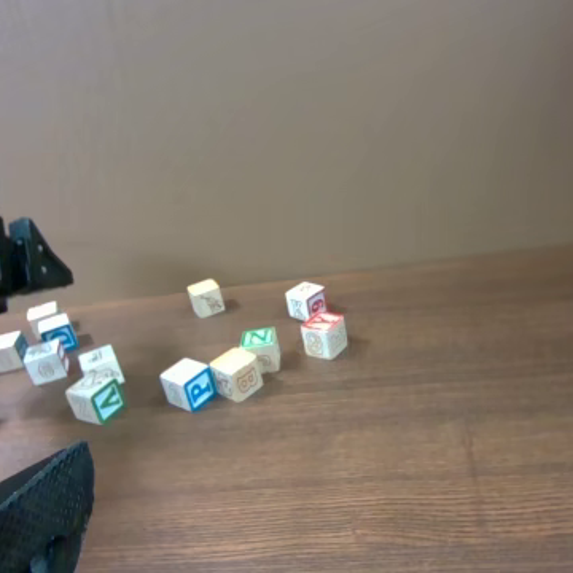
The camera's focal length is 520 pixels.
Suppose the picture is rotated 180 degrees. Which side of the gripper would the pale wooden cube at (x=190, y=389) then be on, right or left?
right
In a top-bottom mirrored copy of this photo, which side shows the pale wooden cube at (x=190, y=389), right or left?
left
